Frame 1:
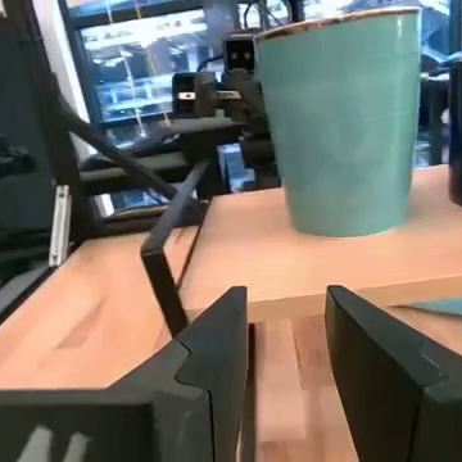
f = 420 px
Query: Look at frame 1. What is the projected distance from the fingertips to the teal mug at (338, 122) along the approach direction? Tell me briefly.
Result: About 12.8 cm.
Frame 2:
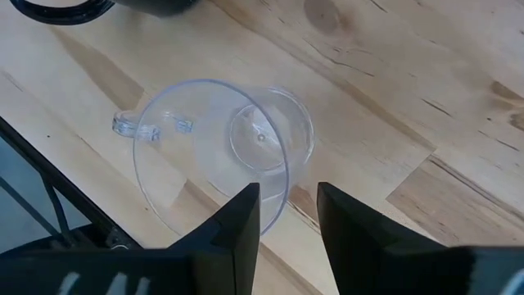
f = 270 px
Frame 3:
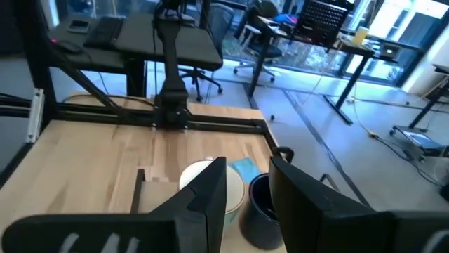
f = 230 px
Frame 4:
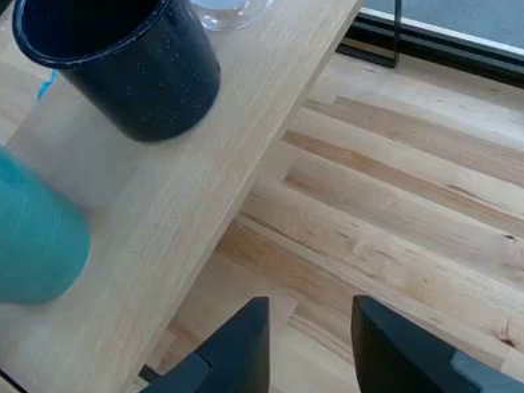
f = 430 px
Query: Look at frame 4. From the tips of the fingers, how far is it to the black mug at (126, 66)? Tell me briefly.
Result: 18.3 cm in a straight line.
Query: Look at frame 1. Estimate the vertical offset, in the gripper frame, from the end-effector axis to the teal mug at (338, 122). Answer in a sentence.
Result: I'd say 3.3 cm up.
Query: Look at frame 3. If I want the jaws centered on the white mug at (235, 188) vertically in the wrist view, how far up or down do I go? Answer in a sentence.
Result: Go 13.7 cm down.
